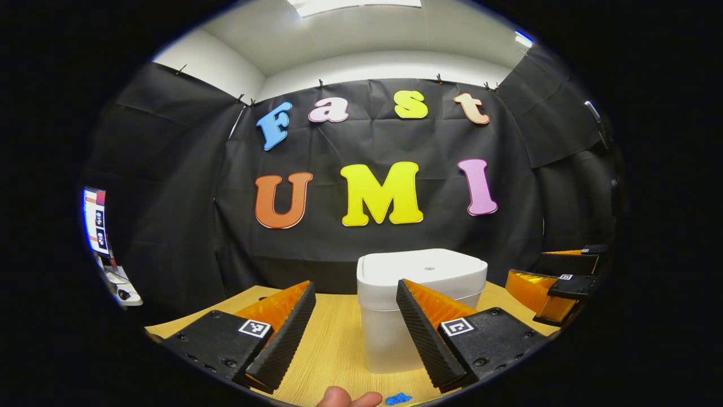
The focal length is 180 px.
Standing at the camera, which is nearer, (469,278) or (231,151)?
(469,278)

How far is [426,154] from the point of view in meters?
0.75

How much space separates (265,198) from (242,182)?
176mm

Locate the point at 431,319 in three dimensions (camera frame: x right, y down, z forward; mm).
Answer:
(44, 76, 83)

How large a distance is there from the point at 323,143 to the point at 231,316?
843 mm

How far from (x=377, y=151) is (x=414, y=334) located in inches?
30.63

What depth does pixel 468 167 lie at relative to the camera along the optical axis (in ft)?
2.28

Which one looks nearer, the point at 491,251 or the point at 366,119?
the point at 491,251

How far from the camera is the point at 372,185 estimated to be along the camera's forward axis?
74.5cm

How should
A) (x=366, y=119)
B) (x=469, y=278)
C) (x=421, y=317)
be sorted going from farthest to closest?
(x=366, y=119), (x=469, y=278), (x=421, y=317)

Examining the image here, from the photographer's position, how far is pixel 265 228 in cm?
73.6

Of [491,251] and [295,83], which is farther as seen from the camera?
[295,83]

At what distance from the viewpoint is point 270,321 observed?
0.243ft

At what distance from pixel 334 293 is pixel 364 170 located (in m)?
0.61

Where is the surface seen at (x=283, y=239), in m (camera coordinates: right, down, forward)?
(-0.332, 0.161, 0.727)

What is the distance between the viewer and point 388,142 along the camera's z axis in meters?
0.77

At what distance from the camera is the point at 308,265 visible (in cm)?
70.4

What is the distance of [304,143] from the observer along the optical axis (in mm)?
796

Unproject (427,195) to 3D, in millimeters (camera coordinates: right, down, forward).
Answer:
(286, -58, 721)

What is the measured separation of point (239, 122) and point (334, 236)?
0.96m

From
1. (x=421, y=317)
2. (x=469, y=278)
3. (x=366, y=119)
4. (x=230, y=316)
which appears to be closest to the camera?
(x=230, y=316)

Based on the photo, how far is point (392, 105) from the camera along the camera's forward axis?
79.3 centimetres

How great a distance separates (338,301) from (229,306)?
0.41 meters
